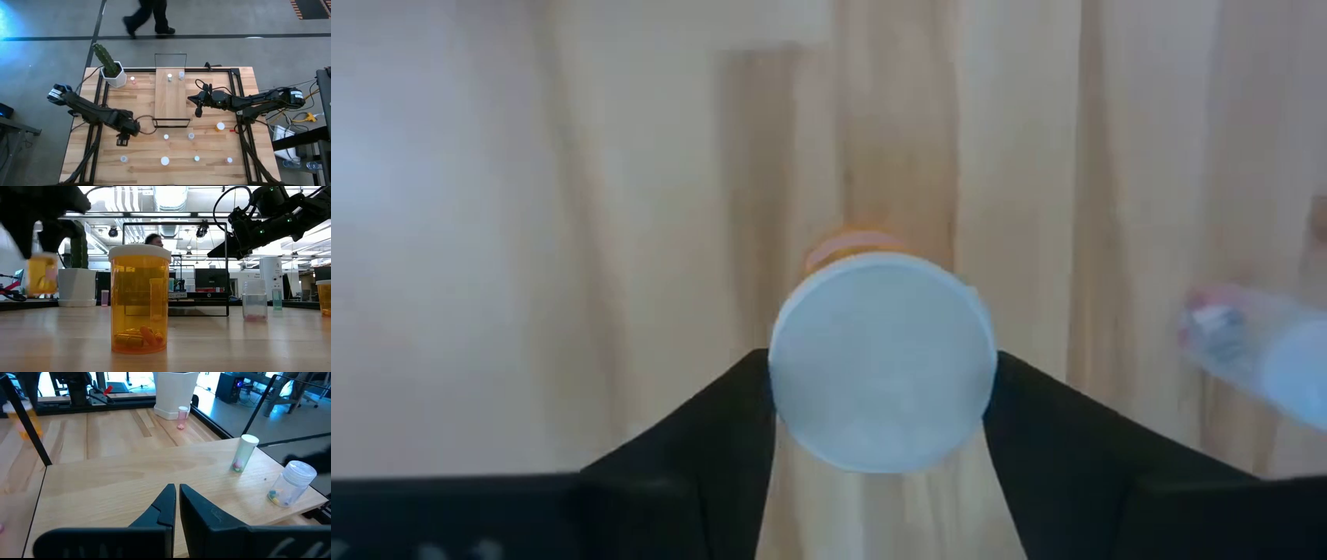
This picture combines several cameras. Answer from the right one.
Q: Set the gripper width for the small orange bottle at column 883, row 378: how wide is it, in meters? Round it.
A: 0.04 meters
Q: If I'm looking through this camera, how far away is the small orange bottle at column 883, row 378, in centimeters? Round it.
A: 10 centimeters
